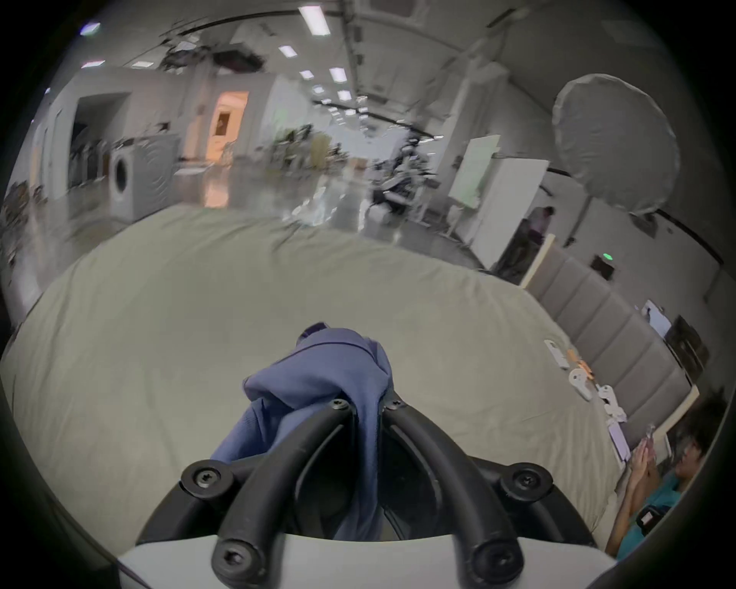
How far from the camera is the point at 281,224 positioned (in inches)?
31.21

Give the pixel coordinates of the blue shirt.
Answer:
(330, 374)

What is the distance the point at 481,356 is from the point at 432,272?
430 mm

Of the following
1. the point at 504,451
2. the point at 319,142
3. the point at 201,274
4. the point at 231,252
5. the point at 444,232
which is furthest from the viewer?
the point at 319,142

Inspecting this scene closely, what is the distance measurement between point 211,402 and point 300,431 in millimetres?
272

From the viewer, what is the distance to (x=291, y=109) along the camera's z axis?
472.5 centimetres

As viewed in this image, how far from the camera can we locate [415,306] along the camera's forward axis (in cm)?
60.4

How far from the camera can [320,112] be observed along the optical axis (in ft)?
16.671

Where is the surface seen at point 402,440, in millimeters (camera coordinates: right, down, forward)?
(13, 54, 69)

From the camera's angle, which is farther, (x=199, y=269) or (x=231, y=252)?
(x=231, y=252)

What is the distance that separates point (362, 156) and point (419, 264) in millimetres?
6584

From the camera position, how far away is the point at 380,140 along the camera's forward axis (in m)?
5.689

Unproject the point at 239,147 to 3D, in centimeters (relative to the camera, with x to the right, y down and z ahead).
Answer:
(-380.5, -436.6, 471.0)

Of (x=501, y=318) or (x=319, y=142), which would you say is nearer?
(x=501, y=318)

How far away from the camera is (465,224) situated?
375.5 centimetres

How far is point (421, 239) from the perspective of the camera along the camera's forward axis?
3092 millimetres

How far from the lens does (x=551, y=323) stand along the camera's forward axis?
0.849 meters

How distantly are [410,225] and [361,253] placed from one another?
3124mm
